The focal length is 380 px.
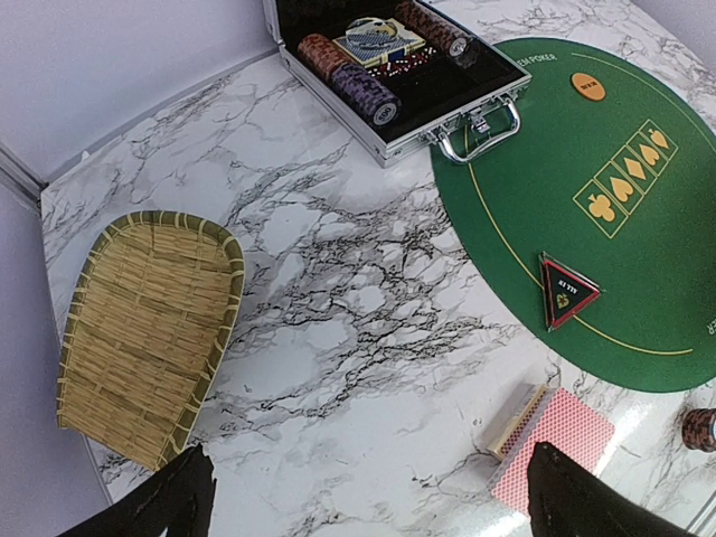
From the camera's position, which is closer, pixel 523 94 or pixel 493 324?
pixel 493 324

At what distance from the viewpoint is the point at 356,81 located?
334mm

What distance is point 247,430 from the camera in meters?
0.267

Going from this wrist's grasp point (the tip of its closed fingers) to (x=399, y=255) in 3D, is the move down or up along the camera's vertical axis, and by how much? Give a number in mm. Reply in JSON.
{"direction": "up", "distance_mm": 70}

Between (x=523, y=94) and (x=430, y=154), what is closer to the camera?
(x=430, y=154)

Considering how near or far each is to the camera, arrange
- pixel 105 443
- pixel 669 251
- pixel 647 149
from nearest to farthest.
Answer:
pixel 105 443 < pixel 669 251 < pixel 647 149

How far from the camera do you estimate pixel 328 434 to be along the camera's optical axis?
26.6 centimetres

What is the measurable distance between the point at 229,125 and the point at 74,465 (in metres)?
0.384

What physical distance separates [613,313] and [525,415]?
0.134 metres

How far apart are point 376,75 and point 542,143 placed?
0.627 feet

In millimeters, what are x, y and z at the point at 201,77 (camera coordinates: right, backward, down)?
(-210, -411, -256)

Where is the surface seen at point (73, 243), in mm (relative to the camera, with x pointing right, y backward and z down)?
(-321, -329, -36)

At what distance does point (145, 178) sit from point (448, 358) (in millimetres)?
353

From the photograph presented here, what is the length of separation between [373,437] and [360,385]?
0.041 m

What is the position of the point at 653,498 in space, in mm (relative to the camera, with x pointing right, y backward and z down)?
(260, -229, 200)

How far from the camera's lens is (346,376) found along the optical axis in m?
0.281

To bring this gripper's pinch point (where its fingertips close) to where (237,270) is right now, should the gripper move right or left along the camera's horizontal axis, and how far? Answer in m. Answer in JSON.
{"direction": "left", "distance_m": 0.098}

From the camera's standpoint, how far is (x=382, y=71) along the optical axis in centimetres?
37.2

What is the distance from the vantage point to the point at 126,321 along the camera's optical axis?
0.288 m

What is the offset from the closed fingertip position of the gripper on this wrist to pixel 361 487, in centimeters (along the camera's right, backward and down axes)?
(-0.3, -15.8, 10.4)

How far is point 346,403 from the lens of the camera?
27.4 cm

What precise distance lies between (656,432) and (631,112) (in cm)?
38.8

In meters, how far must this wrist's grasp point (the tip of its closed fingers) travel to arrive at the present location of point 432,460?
0.191

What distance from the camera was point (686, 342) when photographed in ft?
0.901

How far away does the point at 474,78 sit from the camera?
37.1 centimetres

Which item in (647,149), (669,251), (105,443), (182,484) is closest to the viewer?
(182,484)
